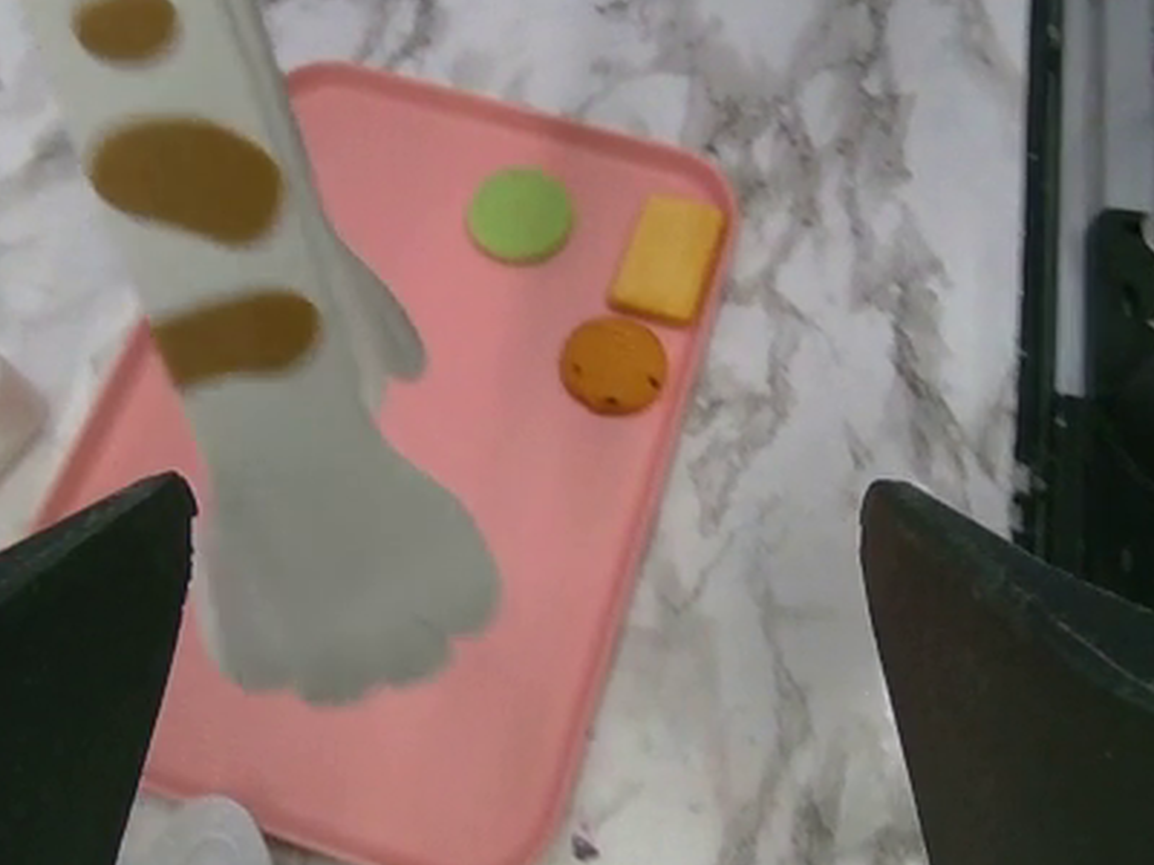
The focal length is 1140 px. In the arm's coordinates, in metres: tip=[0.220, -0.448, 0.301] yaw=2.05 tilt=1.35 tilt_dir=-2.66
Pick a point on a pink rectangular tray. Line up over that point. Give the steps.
Pink rectangular tray: pixel (434, 782)
Where the gripper would land: (565, 778)
Offset right in the picture: about -0.047 m
Offset up in the picture: about -0.001 m
Picture right, in the arm's axes = (cos(yaw), sin(yaw)) = (cos(2.05), sin(2.05)) = (-0.461, 0.887)
Picture up, in the arm's axes = (-sin(yaw), cos(yaw)) = (-0.887, -0.461)
Move = offset right * picture right + offset up * picture up = -0.047 * (-0.461, 0.887) + (-0.001) * (-0.887, -0.461) = (0.023, -0.041) m
Target = tip + move = (0.220, -0.448) + (0.023, -0.041) = (0.243, -0.489) m
Distance to move = sqrt(0.023^2 + (-0.041)^2) = 0.047 m
Lined up before the move (within 0.02 m)? 0.047 >= 0.02, so no
